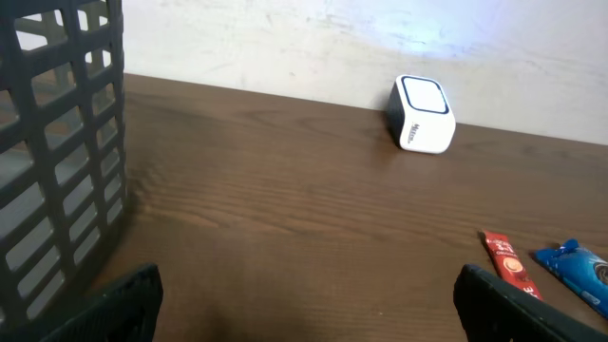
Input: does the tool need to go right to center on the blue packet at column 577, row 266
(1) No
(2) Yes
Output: 2
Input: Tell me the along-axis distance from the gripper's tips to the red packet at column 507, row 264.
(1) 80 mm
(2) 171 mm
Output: 2
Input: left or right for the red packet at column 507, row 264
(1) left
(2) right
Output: 2
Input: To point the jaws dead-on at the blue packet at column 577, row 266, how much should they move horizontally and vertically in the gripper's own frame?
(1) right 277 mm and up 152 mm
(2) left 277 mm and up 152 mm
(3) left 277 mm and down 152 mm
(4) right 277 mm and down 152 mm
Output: 4
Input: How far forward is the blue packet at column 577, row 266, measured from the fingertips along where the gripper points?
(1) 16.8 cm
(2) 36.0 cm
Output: 1
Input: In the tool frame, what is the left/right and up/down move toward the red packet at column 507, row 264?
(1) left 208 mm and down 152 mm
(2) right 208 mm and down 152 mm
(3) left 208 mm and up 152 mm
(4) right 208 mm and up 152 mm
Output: 2
